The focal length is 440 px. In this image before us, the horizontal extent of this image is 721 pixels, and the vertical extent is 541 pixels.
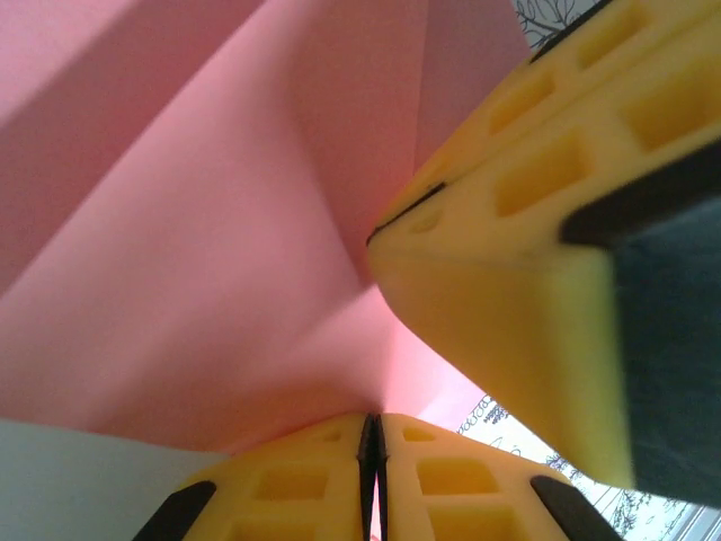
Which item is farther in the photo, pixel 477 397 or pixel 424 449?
pixel 477 397

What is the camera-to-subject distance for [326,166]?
2.95 inches

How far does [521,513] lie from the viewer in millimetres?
55

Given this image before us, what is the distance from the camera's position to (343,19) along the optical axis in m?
0.070

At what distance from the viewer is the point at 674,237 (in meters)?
0.028

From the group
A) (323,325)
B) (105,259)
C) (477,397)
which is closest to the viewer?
(105,259)

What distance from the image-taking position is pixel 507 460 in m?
0.068

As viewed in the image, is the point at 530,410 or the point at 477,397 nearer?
the point at 530,410

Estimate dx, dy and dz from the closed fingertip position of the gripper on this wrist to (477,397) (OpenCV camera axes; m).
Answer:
(0.026, -0.003, 0.015)

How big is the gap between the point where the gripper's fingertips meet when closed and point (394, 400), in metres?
0.008

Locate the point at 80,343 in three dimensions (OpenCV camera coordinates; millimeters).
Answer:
(-41, 10, 63)

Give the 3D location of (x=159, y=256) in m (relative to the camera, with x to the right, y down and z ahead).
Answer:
(-0.031, -0.002, 0.066)

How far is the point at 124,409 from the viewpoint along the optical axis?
6.8 centimetres

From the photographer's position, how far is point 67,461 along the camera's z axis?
6.6cm

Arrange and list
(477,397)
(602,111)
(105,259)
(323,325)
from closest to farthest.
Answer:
(602,111) < (105,259) < (323,325) < (477,397)

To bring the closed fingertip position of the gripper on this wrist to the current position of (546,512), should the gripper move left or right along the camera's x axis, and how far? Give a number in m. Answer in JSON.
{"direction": "right", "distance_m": 0.021}

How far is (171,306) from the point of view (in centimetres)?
6.8

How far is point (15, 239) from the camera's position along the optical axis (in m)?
0.057

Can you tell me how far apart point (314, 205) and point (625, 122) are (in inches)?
1.91

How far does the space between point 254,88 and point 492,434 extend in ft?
0.327

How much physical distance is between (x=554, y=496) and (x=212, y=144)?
0.227ft

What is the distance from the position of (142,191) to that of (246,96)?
0.068 feet

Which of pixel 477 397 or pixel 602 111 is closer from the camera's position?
pixel 602 111

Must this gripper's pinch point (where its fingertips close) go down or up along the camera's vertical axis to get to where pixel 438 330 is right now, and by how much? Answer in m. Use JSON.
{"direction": "up", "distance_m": 0.026}

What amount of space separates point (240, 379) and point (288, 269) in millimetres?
21

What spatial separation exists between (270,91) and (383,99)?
0.067ft

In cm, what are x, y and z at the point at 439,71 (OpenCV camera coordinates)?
(1.4, -3.7, 8.1)
